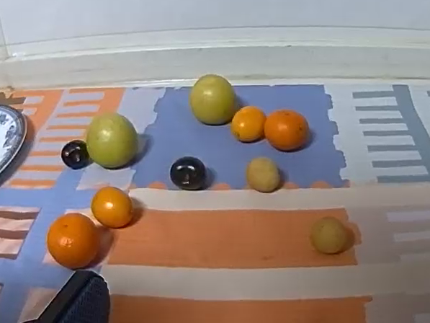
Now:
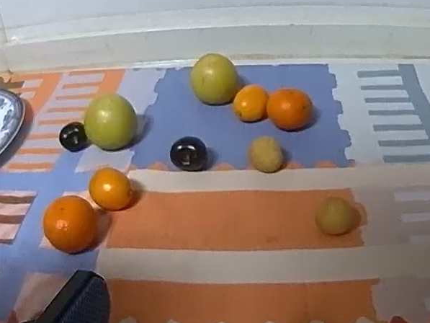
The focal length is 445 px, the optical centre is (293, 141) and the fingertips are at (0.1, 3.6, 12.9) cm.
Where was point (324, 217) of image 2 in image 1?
[318, 236]
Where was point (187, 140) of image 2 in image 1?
[187, 160]
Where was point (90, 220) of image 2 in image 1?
[92, 236]
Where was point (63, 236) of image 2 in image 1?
[66, 252]
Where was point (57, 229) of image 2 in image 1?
[61, 245]
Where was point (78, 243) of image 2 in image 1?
[80, 259]
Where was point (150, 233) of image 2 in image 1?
[150, 250]
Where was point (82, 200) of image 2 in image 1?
[84, 218]
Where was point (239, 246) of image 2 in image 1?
[236, 264]
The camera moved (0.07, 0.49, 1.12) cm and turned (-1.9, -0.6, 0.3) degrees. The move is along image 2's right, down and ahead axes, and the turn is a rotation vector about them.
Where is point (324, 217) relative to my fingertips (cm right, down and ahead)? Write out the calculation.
Match in image 1: (318, 236)
Lens distortion: small
With the camera's turn undone = (318, 236) rotated by (1.9, 0.6, -0.3) degrees = (323, 221)
Disparity in y = 221 - 217 = 4 px, too small to triangulate
Estimated depth: about 29.8 cm
Right of the camera = (x - centre x) * depth / focal length = (324 - 293) * 29.8 / 445 = 2.1 cm
Down from the camera = (y - centre y) * depth / focal length = (217 - 141) * 29.8 / 445 = 5.1 cm
Offset = (right, down, depth) - fingertips = (2.1, 5.1, 29.8) - (0.1, 3.6, 12.9) = (2.0, 1.5, 16.9) cm
If I closed now, would that point be between the fingertips? no
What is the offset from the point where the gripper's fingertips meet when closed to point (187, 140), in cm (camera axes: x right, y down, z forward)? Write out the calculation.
Match in image 1: (187, 160)
Lens distortion: small
With the camera's turn undone = (187, 160) rotated by (1.9, 0.6, -0.3) degrees = (192, 146)
Disparity in y = 146 - 140 = 6 px, too small to triangulate
Estimated depth: about 35.1 cm
Right of the camera: about -8.5 cm
Down from the camera: about 0.0 cm
Offset = (right, down, depth) - fingertips = (-8.5, 0.0, 35.1) - (0.1, 3.6, 12.9) = (-8.6, -3.6, 22.2) cm
If I closed now, would that point be between the fingertips? no
